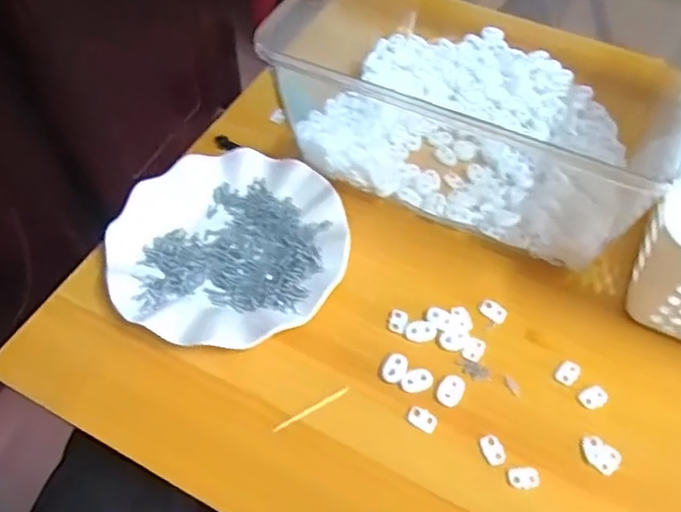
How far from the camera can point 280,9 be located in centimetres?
45.9

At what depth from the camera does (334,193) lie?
1.685 ft

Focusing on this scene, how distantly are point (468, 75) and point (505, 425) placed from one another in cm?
34.3

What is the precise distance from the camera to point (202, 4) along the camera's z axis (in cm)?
94.4

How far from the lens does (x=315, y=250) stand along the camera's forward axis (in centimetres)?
49.3

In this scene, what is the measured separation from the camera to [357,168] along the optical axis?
1.711 feet

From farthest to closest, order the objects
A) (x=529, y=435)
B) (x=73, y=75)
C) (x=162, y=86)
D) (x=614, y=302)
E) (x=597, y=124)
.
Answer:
1. (x=162, y=86)
2. (x=73, y=75)
3. (x=597, y=124)
4. (x=614, y=302)
5. (x=529, y=435)

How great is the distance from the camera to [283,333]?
45.2cm

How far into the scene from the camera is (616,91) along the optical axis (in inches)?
23.55

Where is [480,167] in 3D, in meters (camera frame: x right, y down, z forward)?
(0.124, -0.079, 0.556)

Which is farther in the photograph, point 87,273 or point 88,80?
point 88,80

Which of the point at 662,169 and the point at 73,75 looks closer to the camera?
the point at 662,169

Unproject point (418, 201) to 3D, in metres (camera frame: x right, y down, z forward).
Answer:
(0.067, -0.047, 0.534)

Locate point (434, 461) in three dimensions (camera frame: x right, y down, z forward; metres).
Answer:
(0.062, 0.136, 0.415)

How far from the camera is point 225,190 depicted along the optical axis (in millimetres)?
536

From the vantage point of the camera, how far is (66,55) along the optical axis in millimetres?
783

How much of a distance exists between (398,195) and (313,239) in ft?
0.285

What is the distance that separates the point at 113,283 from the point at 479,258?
286 millimetres

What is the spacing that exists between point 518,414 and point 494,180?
21.0 cm

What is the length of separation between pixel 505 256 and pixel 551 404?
0.128 meters

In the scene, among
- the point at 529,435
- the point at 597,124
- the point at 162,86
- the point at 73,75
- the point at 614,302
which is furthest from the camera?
the point at 162,86

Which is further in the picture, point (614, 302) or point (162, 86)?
point (162, 86)

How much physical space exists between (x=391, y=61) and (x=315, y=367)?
0.319 metres
